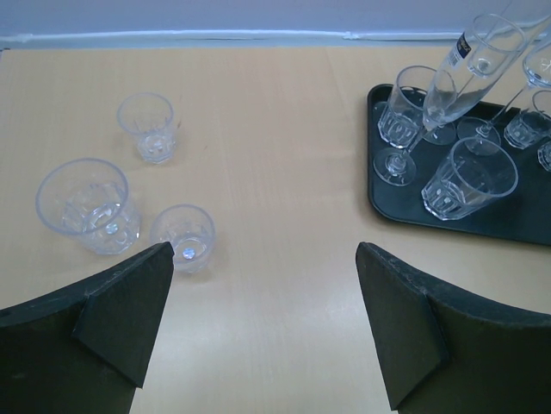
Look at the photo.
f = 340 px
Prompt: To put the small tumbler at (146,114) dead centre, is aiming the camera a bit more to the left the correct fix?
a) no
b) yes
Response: b

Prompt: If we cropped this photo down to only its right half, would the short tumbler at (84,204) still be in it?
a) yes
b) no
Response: b

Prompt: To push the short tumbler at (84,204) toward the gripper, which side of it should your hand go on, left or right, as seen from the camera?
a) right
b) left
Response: b

